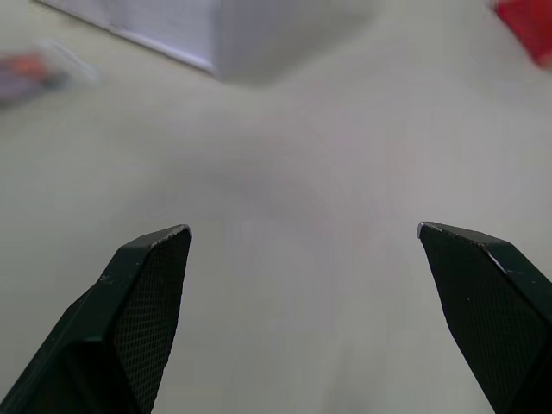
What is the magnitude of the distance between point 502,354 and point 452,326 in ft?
0.065

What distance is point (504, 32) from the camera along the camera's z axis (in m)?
0.445

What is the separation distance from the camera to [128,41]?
0.337 metres

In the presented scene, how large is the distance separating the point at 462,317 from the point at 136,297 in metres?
0.073

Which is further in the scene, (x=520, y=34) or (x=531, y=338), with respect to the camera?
(x=520, y=34)

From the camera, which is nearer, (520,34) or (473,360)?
(473,360)

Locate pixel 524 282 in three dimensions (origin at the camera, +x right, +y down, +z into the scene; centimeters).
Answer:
(4.6, 1.5, 6.3)

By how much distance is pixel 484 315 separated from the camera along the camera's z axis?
0.233 feet

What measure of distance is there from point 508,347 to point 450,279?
0.023 metres

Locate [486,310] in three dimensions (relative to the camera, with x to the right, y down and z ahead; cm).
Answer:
(4.4, 2.3, 7.0)

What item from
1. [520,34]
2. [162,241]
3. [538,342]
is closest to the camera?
[538,342]

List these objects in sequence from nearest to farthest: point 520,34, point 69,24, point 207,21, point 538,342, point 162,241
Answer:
point 538,342, point 162,241, point 207,21, point 69,24, point 520,34

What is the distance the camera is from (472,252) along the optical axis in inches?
2.96

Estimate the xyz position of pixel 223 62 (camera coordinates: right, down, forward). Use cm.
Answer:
(-4.8, -12.6, 30.7)

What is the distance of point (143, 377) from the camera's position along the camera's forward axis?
0.065 meters

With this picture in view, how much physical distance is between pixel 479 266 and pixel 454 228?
19 mm

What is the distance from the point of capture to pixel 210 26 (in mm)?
278

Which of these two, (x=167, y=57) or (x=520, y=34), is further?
(x=520, y=34)

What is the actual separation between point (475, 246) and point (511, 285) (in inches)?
0.48

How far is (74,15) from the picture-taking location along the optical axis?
1.113ft

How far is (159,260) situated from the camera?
77 mm

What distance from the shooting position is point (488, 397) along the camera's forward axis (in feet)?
0.231

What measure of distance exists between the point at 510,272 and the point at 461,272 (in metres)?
0.016
